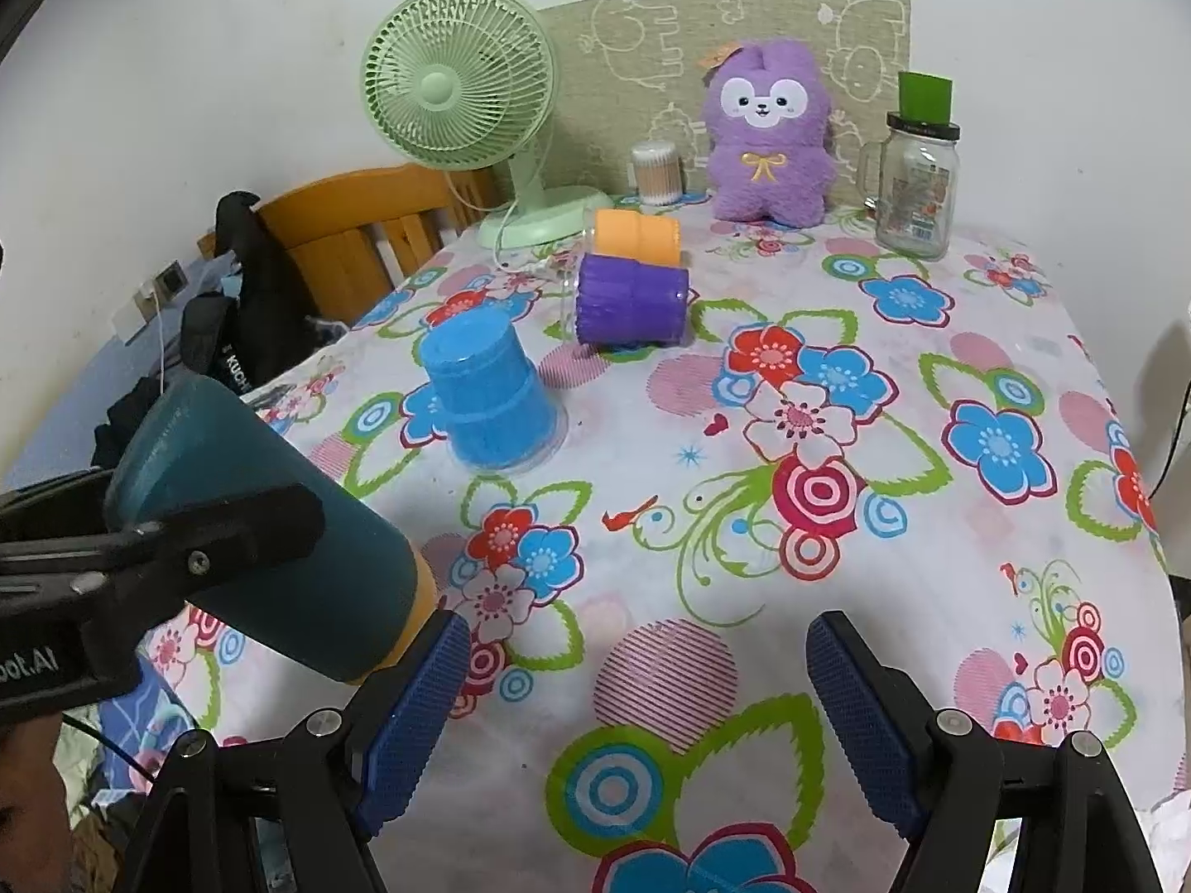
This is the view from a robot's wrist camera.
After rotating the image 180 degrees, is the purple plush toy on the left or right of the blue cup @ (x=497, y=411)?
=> Left
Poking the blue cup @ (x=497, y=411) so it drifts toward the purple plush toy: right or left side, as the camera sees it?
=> Left
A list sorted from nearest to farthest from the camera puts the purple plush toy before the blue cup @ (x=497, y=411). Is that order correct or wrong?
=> Wrong
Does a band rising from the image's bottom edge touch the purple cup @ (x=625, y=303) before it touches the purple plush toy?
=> Yes
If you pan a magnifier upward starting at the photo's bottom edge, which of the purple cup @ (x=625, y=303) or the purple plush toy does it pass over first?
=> The purple cup
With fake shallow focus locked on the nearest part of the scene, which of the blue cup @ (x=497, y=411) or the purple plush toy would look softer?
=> The purple plush toy
